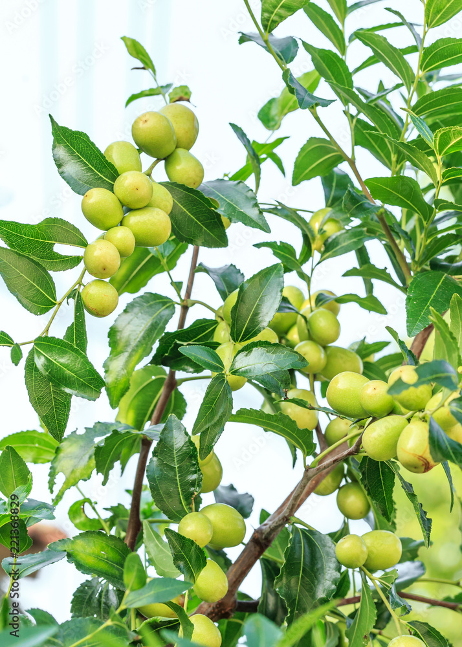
Pick the farther one: the dark green leaf near (81, 160) or the brown branch near (156, 419).

The brown branch

Give me the range from the camera to the green leaf near (134, 340). (Unit: m)

About 0.525 metres

How far are the dark green leaf near (81, 160) and the green leaf near (134, 340) from each other in m?

About 0.115 metres

How far does the cluster of green jujube fruit near (138, 198) lie from the point of view of this shot in m?

About 0.463 metres

What's the range from the camera to the spot at pixel (95, 257) in m?

About 0.444 metres

What's the distance to the spot at pixel (274, 110) from the camera position in m?

About 0.658 metres

